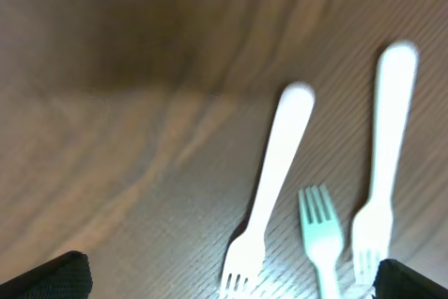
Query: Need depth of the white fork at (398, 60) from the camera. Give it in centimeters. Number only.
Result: 20.1
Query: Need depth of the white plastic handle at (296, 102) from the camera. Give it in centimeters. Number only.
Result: 19.8
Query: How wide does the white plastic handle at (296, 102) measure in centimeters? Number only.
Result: 1.8
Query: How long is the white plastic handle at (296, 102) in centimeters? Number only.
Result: 10.4
